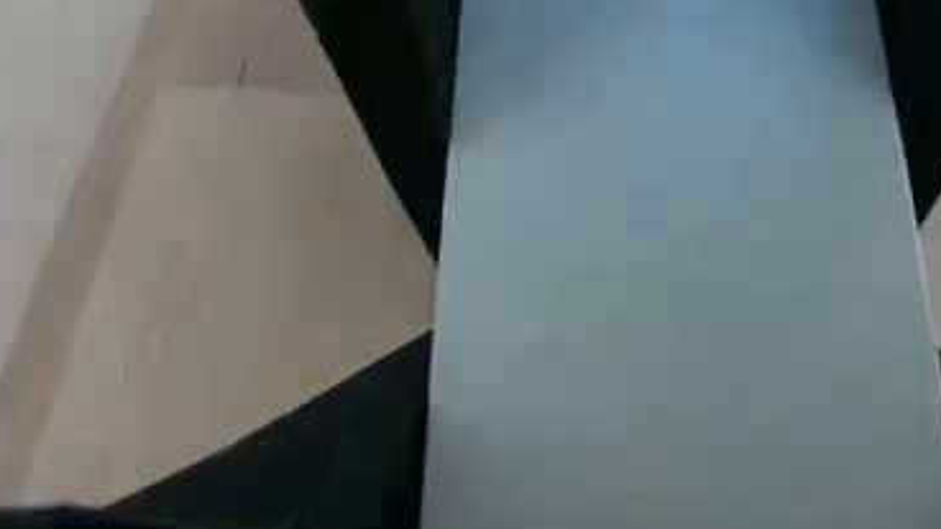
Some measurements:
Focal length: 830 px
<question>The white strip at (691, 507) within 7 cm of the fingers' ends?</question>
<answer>yes</answer>
